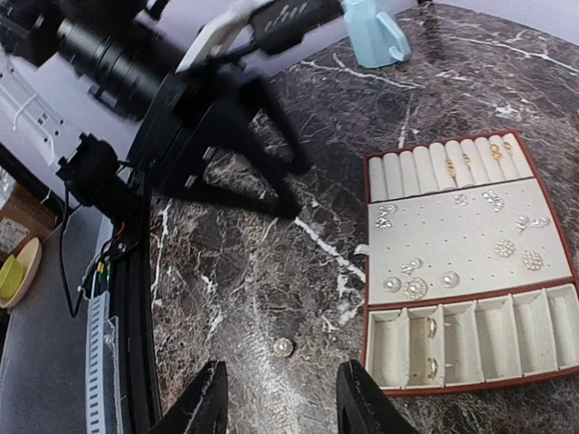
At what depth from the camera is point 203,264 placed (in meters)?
0.331

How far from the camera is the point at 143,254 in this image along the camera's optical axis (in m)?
0.397

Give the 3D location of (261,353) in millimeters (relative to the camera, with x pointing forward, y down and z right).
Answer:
(238, 112, -16)

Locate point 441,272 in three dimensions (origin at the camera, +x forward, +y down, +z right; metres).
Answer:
(0.189, 0.037, 0.109)

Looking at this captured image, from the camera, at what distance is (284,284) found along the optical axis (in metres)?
0.270

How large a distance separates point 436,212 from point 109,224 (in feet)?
1.667

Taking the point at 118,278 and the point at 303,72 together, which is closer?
the point at 118,278

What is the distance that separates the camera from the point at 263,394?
0.214 metres

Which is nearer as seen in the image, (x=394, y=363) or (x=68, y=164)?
(x=394, y=363)

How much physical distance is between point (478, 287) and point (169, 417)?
0.623 ft

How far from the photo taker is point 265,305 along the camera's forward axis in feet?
0.873

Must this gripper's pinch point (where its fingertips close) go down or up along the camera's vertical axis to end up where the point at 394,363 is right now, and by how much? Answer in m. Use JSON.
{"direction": "down", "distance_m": 0.042}

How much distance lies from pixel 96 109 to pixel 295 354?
1.946 feet

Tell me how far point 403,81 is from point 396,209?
0.793 feet

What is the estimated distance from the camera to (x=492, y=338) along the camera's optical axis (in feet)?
0.507

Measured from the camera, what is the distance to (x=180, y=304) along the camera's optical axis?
12.19 inches

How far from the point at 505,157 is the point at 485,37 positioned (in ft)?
1.017

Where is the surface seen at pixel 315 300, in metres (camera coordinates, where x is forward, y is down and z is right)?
(0.247, 0.068, 0.028)

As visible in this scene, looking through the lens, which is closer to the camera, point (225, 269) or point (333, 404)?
point (333, 404)

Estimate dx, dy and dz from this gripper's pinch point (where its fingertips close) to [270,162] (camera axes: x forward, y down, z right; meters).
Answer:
(0.081, -0.084, -0.007)

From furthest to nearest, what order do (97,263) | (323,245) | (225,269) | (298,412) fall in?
(97,263), (225,269), (323,245), (298,412)

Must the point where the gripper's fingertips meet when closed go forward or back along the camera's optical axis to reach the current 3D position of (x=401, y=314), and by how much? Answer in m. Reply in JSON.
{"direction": "forward", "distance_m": 0.095}

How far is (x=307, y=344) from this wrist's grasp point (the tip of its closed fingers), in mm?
142

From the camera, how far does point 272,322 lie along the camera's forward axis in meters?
0.252

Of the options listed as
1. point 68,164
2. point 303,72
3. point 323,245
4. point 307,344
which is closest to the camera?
point 307,344

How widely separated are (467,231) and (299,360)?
15.8cm

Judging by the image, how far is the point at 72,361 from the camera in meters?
0.327
